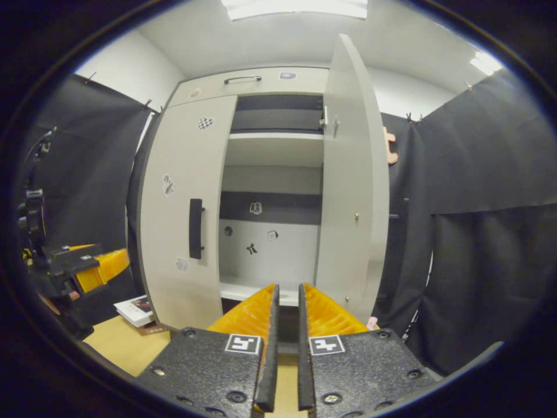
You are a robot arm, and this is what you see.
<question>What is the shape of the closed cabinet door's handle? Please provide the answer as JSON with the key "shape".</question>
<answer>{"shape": "elongated vertical bar"}</answer>
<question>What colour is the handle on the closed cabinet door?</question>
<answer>The handle is black.</answer>
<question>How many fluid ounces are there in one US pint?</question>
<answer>16 US fluid ounces</answer>
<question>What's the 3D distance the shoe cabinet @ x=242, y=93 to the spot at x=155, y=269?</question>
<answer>361mm</answer>
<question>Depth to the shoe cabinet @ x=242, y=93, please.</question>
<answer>259mm</answer>
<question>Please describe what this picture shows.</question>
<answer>A wide-angle view from a gripper shows a pale cabinet with one door standing open, surrounded by dark hanging sheets.</answer>
